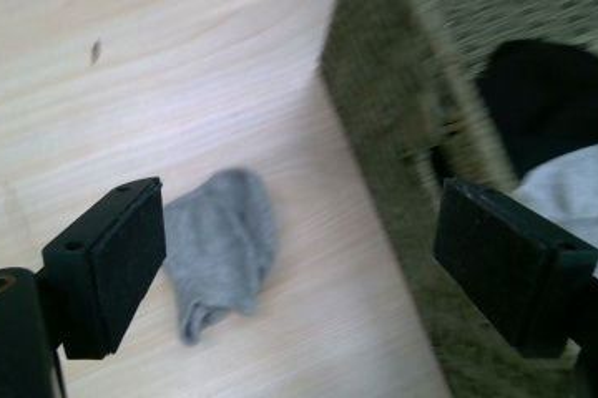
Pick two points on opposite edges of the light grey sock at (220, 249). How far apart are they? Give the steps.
Real size ≈ 8.3 cm
Opposite edges: (205, 183), (234, 311)
Size in the image = √((234 − 205)² + (311 − 183)²) = 131 px
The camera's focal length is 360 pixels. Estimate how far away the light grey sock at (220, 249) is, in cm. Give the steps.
Depth = focal length × real size / size in the image = 360 × 8.3 / 131 = 22.8 cm
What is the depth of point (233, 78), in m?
0.242
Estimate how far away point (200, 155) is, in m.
0.235
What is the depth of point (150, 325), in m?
0.221
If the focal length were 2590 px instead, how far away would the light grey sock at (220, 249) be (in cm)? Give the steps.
Depth = focal length × real size / size in the image = 2590 × 8.3 / 131 = 164.1 cm
